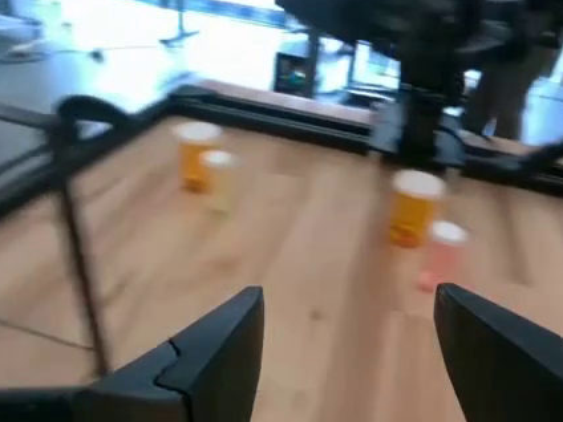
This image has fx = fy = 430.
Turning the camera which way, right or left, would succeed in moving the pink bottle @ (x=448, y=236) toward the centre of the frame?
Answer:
right
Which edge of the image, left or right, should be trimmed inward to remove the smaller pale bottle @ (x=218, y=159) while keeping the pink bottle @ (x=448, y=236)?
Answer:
left
